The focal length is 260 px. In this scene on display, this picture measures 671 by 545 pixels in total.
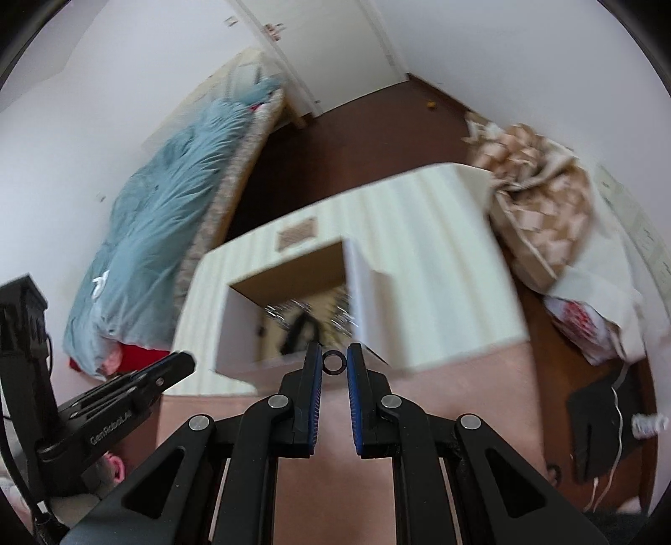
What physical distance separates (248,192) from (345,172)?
824mm

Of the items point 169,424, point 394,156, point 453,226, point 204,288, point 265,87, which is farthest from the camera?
point 265,87

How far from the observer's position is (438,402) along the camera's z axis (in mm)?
204

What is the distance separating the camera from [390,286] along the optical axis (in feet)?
0.95

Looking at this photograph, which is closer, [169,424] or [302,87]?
[169,424]

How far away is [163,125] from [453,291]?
9.149 feet

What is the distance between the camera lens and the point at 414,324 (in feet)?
0.84

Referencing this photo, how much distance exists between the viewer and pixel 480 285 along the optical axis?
23.9 centimetres

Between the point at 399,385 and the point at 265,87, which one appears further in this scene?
the point at 265,87

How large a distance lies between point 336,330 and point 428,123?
57.11 inches

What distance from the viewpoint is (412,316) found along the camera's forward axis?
261mm

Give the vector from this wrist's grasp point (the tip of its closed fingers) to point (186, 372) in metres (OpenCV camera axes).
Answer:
(-0.115, 0.031, 0.040)

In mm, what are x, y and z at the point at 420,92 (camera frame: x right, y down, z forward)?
(657, -1448, 1470)

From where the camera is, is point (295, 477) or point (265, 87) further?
point (265, 87)

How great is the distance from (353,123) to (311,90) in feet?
2.23

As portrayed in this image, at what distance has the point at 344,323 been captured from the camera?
0.960 feet

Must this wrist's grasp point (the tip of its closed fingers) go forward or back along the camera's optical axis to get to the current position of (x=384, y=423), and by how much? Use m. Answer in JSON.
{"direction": "back", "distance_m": 0.060}

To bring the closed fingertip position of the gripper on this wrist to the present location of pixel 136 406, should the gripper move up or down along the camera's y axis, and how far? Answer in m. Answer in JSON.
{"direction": "down", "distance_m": 0.031}

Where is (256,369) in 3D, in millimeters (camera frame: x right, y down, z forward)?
(-76, 83, 236)

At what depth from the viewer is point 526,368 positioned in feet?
0.58

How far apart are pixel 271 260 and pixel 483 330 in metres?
0.33

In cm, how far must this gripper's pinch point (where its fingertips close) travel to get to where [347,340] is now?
15.3

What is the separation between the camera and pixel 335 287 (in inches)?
12.78

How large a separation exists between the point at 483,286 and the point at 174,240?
662 mm

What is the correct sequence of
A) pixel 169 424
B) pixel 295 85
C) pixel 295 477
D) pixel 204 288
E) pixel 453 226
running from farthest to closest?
pixel 295 85, pixel 204 288, pixel 169 424, pixel 453 226, pixel 295 477

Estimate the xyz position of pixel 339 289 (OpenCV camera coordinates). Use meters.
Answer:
(0.008, 0.005, 0.321)

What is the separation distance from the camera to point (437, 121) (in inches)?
46.54
